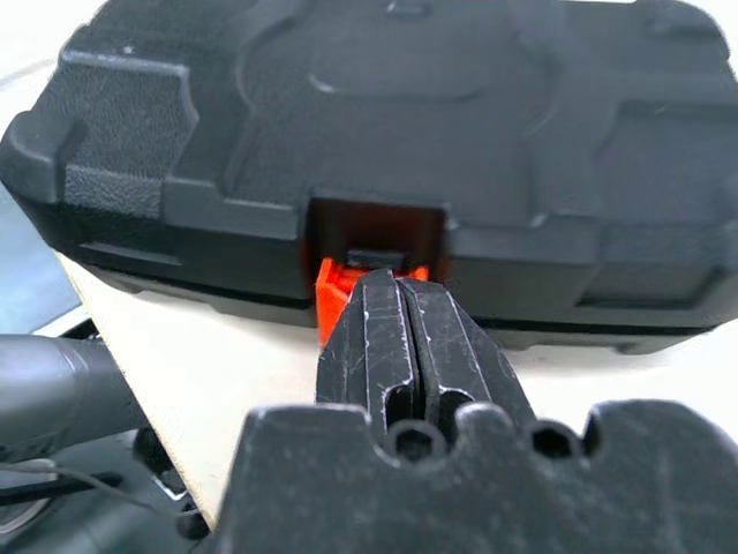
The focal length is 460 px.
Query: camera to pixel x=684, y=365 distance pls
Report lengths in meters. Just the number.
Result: 0.154
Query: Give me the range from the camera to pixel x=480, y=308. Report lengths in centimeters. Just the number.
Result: 13.4
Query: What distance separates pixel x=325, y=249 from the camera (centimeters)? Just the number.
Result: 13.2
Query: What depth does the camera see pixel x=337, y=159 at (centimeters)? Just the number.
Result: 13.0
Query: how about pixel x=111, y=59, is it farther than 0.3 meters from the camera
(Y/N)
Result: N.
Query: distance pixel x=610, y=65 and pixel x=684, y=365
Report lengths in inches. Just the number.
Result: 4.1
